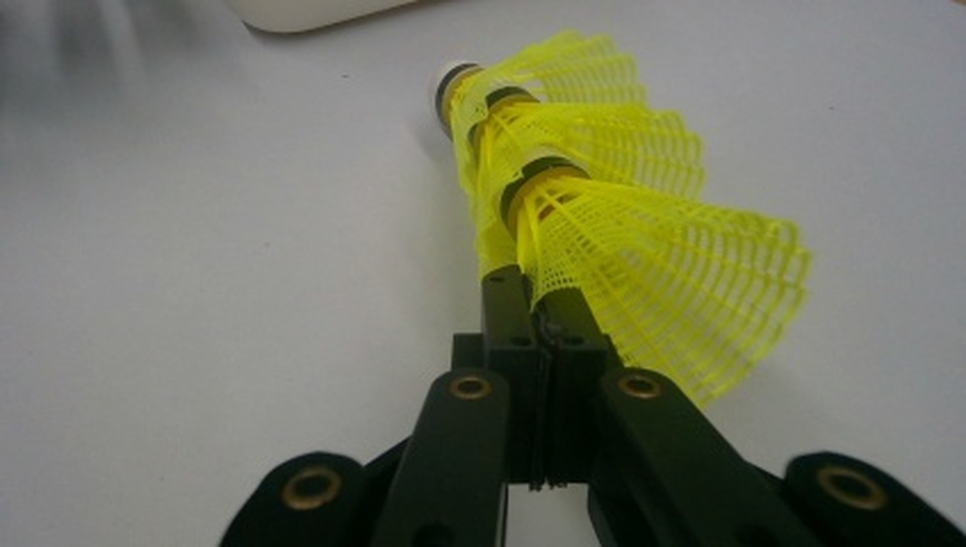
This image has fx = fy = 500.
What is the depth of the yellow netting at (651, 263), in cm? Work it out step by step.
Real size ≈ 12.4 cm
Edges: (469, 76), (750, 365)
Size in pixels = sqrt((750 - 469)^2 + (365 - 76)^2) = 403 px
Distance = focal length * real size / size in pixels = 500 * 12.4 / 403 = 15.4 cm
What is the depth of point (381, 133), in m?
0.199
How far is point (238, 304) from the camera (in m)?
0.151
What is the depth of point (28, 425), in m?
0.130
